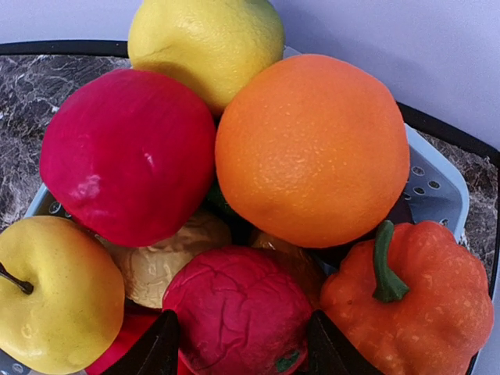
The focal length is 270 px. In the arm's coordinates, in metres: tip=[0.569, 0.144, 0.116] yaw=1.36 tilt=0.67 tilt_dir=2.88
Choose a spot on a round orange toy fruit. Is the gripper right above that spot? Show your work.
Round orange toy fruit: at (313, 148)
Where the gripper would land: (243, 323)
Error right in the picture ≈ 0.019 m
Error up in the picture ≈ 0.056 m
Picture right, in the arm's axes = (cos(yaw), sin(yaw)) = (cos(1.36), sin(1.36)) = (0.209, 0.978)
Picture up, in the arm's axes = (-sin(yaw), cos(yaw)) = (-0.978, 0.209)
Move = error right · picture right + error up · picture up = 0.019 · (0.209, 0.978) + 0.056 · (-0.978, 0.209) = (-0.051, 0.030) m
New position = tip + move = (0.569, 0.144) + (-0.051, 0.030) = (0.518, 0.174) m
Distance to move = √((-0.051)² + 0.030²) = 0.059 m
Lined up (within 0.02 m)? 0.059 ≥ 0.02, so no
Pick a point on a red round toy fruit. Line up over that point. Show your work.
Red round toy fruit: at (127, 164)
Where the gripper would land: (243, 323)
Error right in the picture ≈ -0.037 m
Error up in the picture ≈ 0.055 m
Picture right, in the arm's axes = (cos(yaw), sin(yaw)) = (cos(1.36), sin(1.36)) = (0.209, 0.978)
Picture up, in the arm's axes = (-sin(yaw), cos(yaw)) = (-0.978, 0.209)
Move = error right · picture right + error up · picture up = -0.037 · (0.209, 0.978) + 0.055 · (-0.978, 0.209) = (-0.062, -0.025) m
New position = tip + move = (0.569, 0.144) + (-0.062, -0.025) = (0.507, 0.119) m
Distance to move = √((-0.062)² + (-0.025)²) = 0.067 m
Lined up before moving (within 0.02 m)? 0.067 ≥ 0.02, so no
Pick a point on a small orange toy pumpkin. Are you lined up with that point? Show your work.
Small orange toy pumpkin: at (420, 323)
Where the gripper would land: (243, 323)
Error right in the picture ≈ 0.059 m
Error up in the picture ≈ -0.001 m
Picture right, in the arm's axes = (cos(yaw), sin(yaw)) = (cos(1.36), sin(1.36)) = (0.209, 0.978)
Picture up, in the arm's axes = (-sin(yaw), cos(yaw)) = (-0.978, 0.209)
Move = error right · picture right + error up · picture up = 0.059 · (0.209, 0.978) + (-0.001) · (-0.978, 0.209) = (0.013, 0.057) m
New position = tip + move = (0.569, 0.144) + (0.013, 0.057) = (0.582, 0.201) m
Distance to move = √(0.013² + 0.057²) = 0.058 m
Lined up (within 0.02 m)? 0.058 ≥ 0.02, so no
